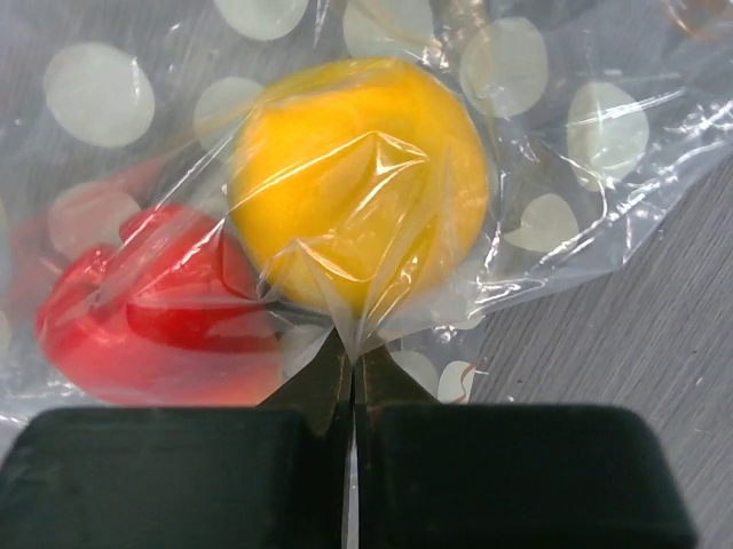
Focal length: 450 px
[request] The arm sets a ruler down so it separates the yellow-green fruit located at (360,183) from the glossy red pepper located at (154,320). Which side of the ruler is the yellow-green fruit located at (360,183) on in the image, right or left?
[reply] Right
[request] Moving your eyes upward from the bottom of the picture, which do you hit first: the yellow-green fruit located at (360,183) or the glossy red pepper located at (154,320)?
[reply] The glossy red pepper
[request] If the robot kept only the right half of the image, would the glossy red pepper located at (154,320) still be visible?
[reply] No
[request] Scanning upward from the bottom edge of the image, which of the glossy red pepper located at (154,320) or the yellow-green fruit located at (360,183) do you hit first?
[reply] The glossy red pepper
